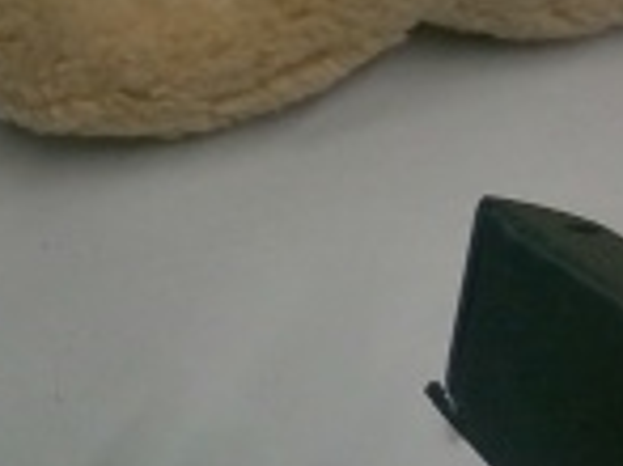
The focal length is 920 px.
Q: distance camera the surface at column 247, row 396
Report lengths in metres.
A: About 0.148 metres.
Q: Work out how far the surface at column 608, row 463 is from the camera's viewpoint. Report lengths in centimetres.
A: Roughly 8.8 centimetres.
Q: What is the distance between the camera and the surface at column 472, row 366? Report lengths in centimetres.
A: Depth: 10.5 centimetres.
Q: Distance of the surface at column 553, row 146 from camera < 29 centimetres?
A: Yes
